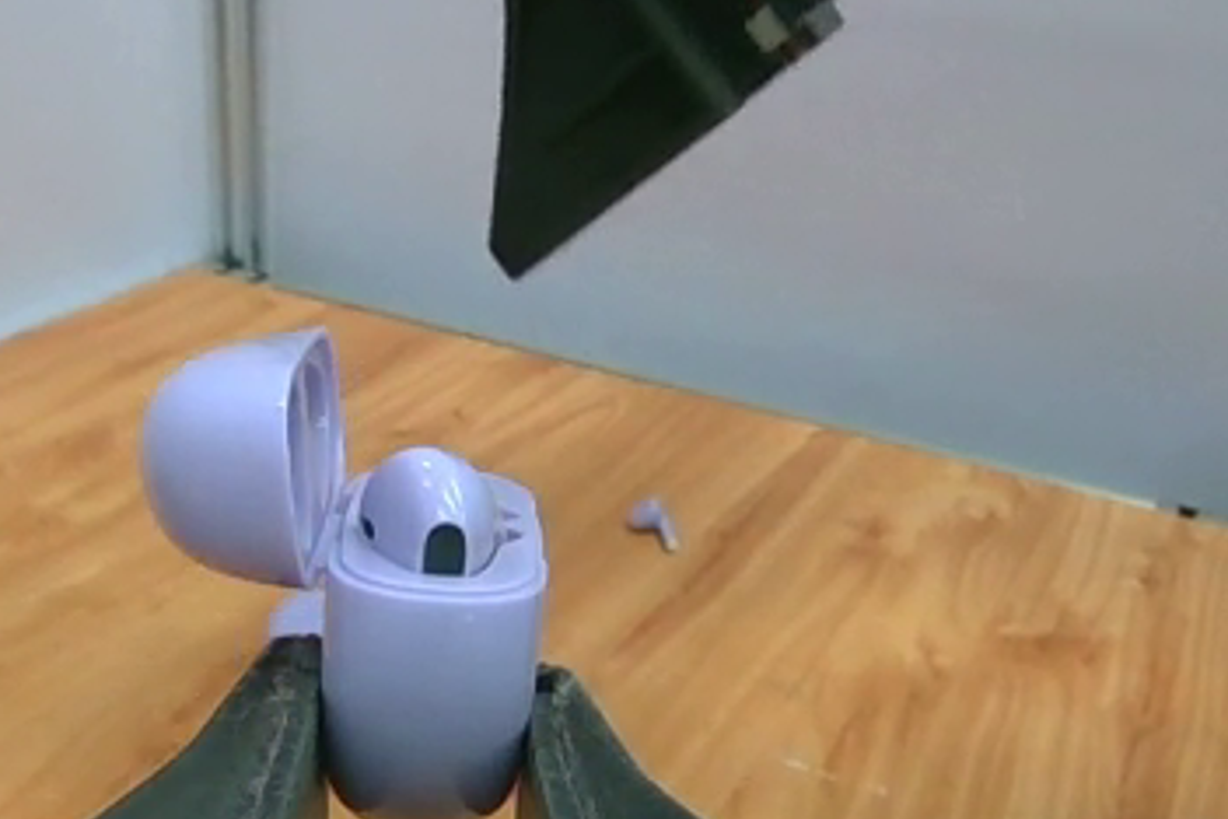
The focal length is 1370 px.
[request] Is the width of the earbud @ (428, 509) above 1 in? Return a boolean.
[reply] false
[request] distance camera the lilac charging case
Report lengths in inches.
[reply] Somewhere near 4.6 in.
